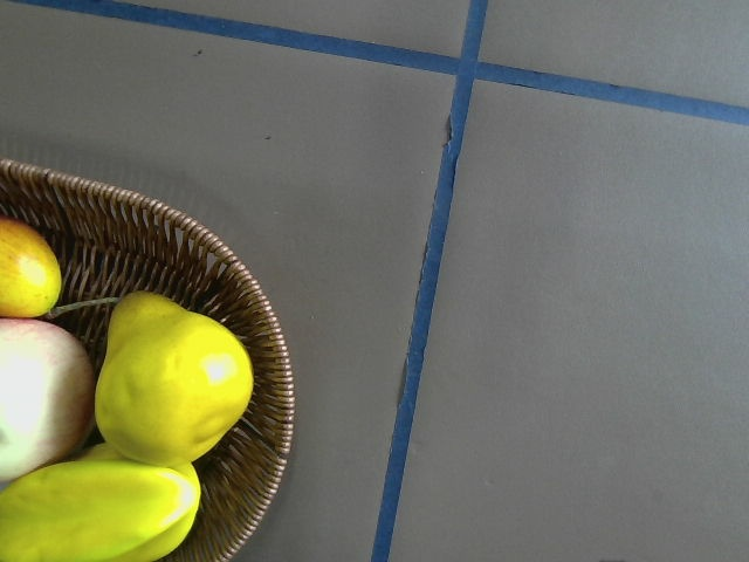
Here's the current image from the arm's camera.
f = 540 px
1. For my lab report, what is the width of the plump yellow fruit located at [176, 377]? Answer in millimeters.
72 millimeters.
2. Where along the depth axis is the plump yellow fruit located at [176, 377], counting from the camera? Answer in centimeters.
25.1 centimeters.
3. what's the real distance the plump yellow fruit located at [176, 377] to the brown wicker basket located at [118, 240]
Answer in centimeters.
10.1 centimeters.
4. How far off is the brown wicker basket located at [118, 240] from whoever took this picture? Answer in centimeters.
30.6 centimeters.
